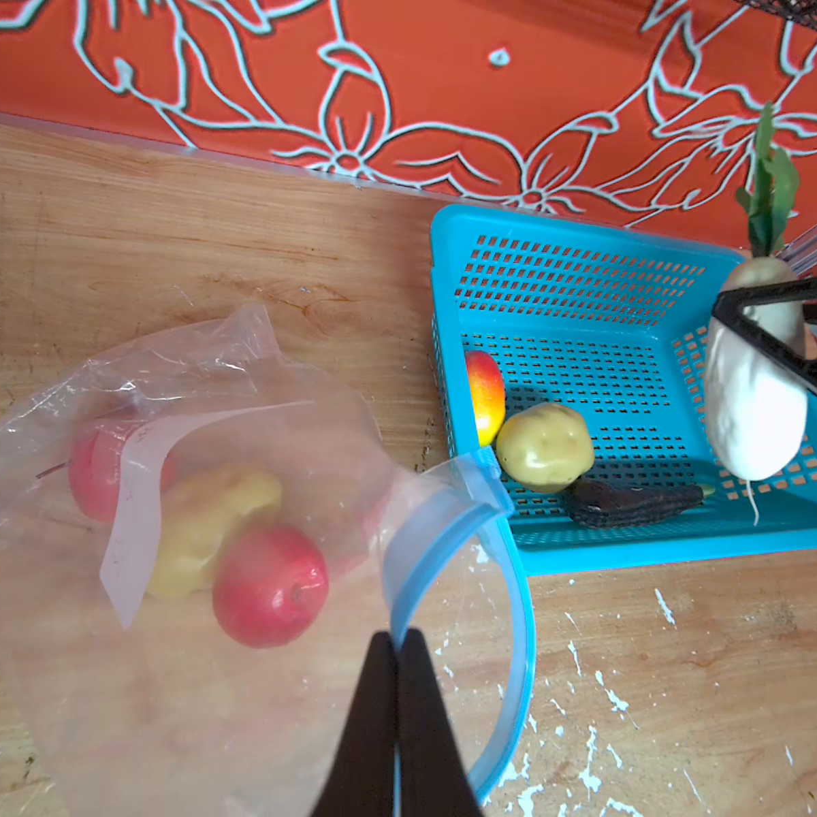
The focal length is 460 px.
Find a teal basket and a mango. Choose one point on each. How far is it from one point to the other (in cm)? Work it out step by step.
Teal basket: pixel (577, 230), depth: about 39.8 cm
Mango: pixel (485, 395), depth: about 37.6 cm
Difference across the image: about 15.8 cm
Depth difference = 39.8 - 37.6 = 2.2 cm
Distance = sqrt(difference across the image^2 + depth difference^2) = sqrt(15.8^2 + 2.2^2) = 16.0 cm
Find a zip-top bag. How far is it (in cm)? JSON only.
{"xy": [47, 481], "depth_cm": 30.6}
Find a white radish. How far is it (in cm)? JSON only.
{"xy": [754, 417], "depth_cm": 28.0}
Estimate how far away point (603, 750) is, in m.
0.340
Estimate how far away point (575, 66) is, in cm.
44.0
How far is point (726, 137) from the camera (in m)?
0.525
